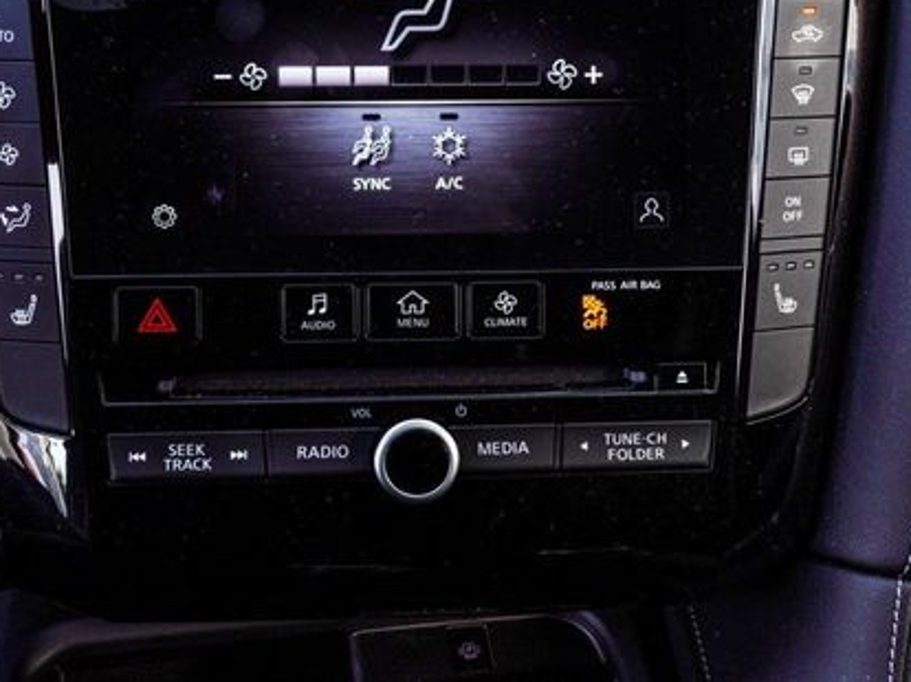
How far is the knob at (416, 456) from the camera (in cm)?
39.5
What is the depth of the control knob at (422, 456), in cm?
39.5
